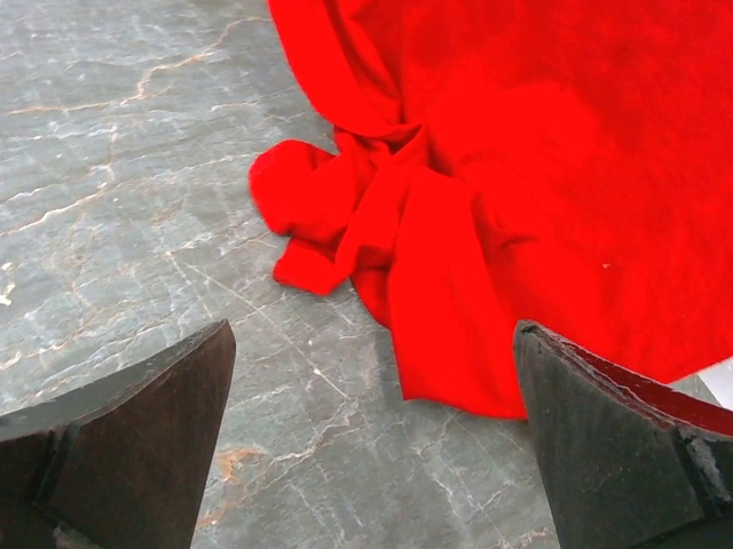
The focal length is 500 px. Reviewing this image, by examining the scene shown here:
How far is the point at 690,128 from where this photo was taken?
21.2 centimetres

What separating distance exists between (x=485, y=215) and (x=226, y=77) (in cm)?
24.0

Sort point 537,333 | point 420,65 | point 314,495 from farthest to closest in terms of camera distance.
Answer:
point 420,65 > point 314,495 > point 537,333

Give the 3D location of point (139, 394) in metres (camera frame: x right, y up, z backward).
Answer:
(-0.042, -0.022, -0.092)

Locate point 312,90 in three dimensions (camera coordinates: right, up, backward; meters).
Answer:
(-0.034, 0.115, -0.311)

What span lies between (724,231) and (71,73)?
0.40 meters

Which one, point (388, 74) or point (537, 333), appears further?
point (388, 74)

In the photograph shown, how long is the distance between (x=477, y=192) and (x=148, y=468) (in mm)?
206

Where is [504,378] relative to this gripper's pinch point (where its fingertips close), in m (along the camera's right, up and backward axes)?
(0.059, -0.028, -0.065)

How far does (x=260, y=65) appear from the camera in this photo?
1.299 feet

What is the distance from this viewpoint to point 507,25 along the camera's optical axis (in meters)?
0.27

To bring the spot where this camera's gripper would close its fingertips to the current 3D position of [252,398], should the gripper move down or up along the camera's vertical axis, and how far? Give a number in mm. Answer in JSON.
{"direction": "down", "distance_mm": 39}

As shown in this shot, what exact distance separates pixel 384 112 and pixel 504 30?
0.287 feet

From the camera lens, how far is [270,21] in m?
0.44

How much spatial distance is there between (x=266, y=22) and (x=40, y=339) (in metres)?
0.34

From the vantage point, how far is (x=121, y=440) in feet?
0.28

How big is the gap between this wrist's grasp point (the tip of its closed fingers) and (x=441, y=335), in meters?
0.08

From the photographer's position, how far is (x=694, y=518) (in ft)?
0.21

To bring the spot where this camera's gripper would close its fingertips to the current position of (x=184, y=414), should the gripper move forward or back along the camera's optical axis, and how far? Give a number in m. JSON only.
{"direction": "back", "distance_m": 0.037}

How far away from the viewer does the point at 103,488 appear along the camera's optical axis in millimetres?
80

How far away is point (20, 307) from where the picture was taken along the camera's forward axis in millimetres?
236

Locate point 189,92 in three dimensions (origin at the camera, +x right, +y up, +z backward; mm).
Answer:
(-127, 132, -359)

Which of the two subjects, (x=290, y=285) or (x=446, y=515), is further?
(x=290, y=285)

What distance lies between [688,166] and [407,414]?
0.17 metres

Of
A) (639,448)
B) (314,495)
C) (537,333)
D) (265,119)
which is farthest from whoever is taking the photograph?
(265,119)

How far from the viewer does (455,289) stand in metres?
0.23

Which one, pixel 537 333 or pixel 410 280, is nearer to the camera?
pixel 537 333
